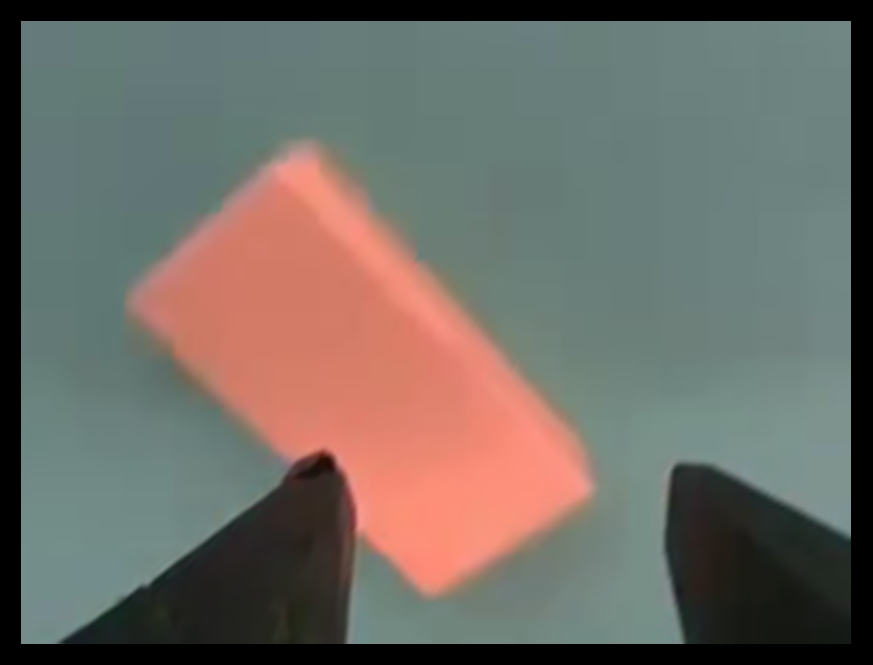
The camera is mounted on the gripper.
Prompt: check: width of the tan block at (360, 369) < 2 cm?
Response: no

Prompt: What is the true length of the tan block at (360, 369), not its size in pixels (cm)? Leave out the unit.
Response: 6.4

